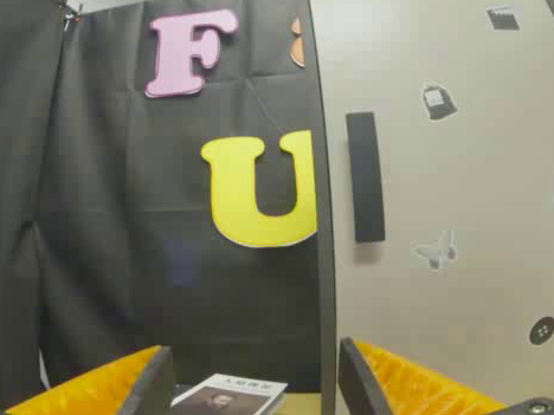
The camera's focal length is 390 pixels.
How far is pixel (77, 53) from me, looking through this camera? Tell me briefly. Maybe 43.1 inches.
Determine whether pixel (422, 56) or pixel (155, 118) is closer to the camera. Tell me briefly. Pixel (422, 56), I think.
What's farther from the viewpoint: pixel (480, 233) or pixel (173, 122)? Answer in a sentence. That would be pixel (173, 122).
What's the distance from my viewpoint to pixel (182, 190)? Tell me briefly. About 40.4 inches from the camera.
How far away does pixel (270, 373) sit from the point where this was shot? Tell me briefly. Roughly 37.3 inches from the viewpoint.
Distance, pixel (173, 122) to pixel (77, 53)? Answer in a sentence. It's about 20.0 inches.
